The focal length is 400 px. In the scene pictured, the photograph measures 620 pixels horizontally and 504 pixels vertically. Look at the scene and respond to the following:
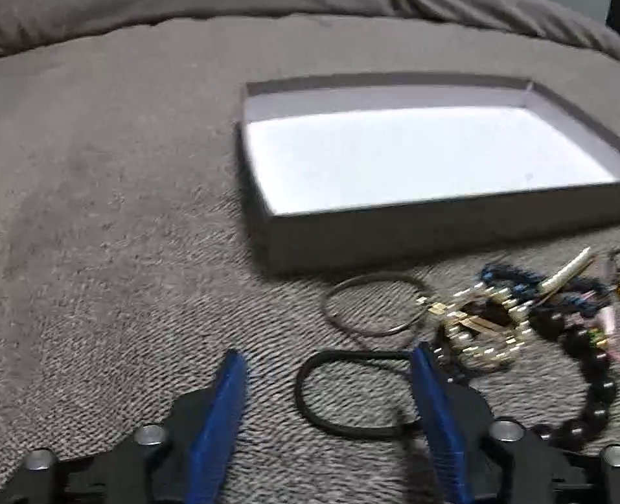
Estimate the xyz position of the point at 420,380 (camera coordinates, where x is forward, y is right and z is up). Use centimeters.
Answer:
(10.3, 3.0, -3.5)

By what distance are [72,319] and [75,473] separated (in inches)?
4.49

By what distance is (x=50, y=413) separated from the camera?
0.121 m

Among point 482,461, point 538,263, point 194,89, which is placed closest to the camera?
point 482,461

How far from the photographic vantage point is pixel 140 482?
62 millimetres

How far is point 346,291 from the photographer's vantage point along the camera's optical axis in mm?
178

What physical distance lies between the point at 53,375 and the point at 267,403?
0.093m

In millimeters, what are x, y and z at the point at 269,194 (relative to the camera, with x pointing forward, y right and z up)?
(240, -24, 35)

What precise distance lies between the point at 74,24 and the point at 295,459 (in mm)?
877

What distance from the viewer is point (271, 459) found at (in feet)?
0.373

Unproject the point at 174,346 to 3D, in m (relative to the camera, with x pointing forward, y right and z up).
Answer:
(0.149, -0.054, -0.037)

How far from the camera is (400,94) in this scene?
0.330 meters

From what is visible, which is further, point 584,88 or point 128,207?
point 584,88

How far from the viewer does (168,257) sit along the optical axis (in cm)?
19.6

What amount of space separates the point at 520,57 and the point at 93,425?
72.0 cm

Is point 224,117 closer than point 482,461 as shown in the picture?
No

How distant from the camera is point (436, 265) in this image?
0.190 meters

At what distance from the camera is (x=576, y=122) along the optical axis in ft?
0.973

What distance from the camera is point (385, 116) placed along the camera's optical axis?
0.325 metres

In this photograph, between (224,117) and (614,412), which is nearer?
(614,412)

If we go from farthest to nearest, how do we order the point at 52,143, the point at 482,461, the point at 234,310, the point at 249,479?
the point at 52,143 > the point at 234,310 > the point at 249,479 > the point at 482,461

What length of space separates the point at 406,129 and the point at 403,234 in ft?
0.529

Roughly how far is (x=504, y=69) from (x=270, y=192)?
439 mm
